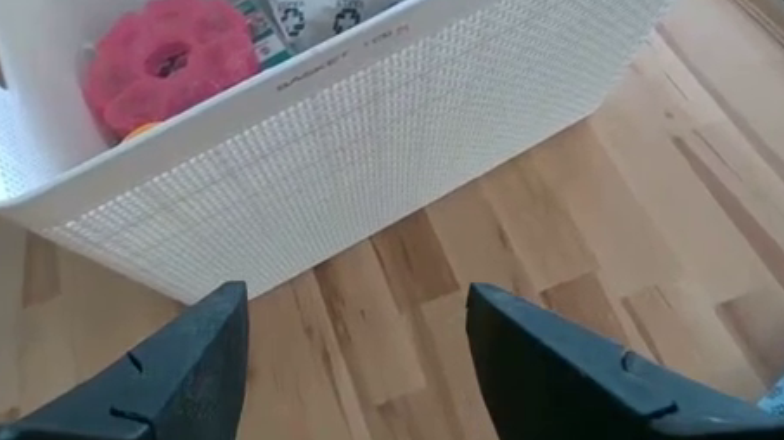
How much more must the gripper move forward for its fingers to be level with the basket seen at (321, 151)? Measure in centimeters.
Answer:
roughly 15.0 centimetres
